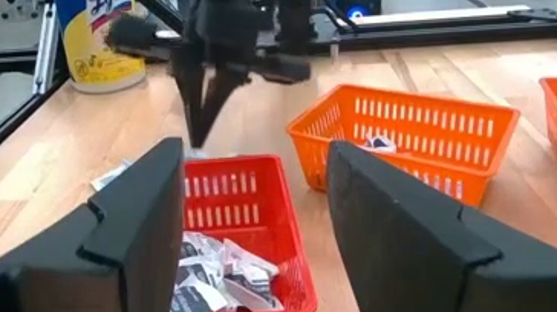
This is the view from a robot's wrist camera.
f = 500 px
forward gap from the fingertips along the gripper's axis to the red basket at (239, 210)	9.0 inches.
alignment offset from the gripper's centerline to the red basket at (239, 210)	Right: 0.5 inches and down: 6.4 inches.
